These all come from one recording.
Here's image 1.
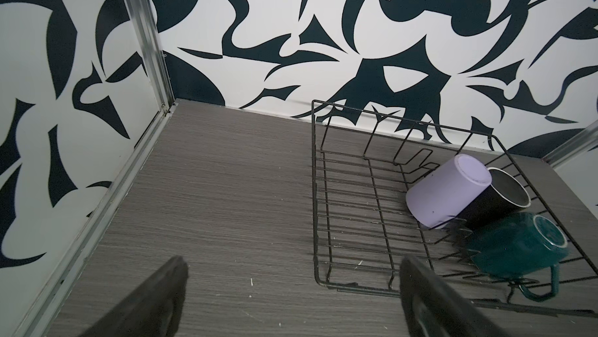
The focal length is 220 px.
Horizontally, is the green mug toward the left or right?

Right.

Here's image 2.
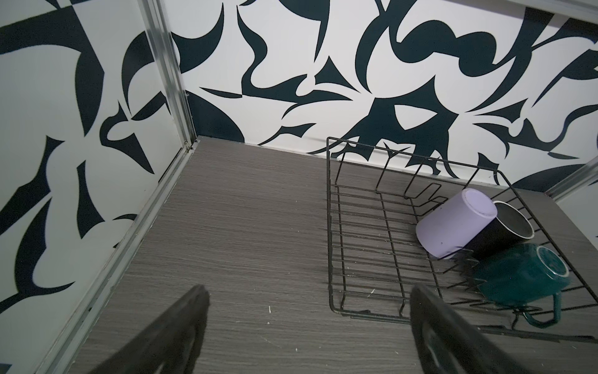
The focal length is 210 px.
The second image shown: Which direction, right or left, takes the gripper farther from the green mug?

Left.

